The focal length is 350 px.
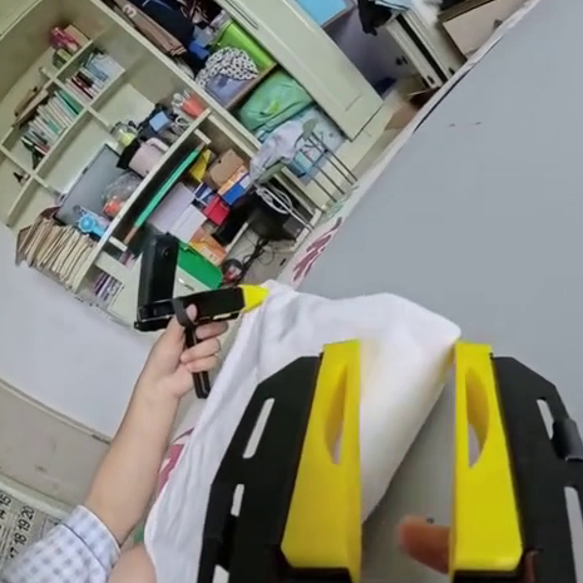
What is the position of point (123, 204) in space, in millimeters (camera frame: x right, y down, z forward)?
(-1008, -517, 2033)

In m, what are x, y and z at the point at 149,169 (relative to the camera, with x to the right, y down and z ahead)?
(-0.861, -0.715, 2.037)

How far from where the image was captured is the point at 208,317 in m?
0.455

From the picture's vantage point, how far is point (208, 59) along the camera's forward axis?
78.19 inches

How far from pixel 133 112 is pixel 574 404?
288.5 centimetres

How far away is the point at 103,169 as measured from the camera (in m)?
2.197

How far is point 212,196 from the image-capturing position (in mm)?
2403

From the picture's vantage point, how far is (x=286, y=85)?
2.132 metres

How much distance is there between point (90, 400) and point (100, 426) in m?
0.230

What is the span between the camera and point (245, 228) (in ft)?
8.509

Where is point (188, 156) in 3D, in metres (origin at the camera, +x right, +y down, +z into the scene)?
(-0.651, -0.813, 2.110)

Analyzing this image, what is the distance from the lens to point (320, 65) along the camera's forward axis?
2134 mm

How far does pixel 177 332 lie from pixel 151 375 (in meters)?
0.074

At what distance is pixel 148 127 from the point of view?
2156 millimetres

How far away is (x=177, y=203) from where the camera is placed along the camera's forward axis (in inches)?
90.18
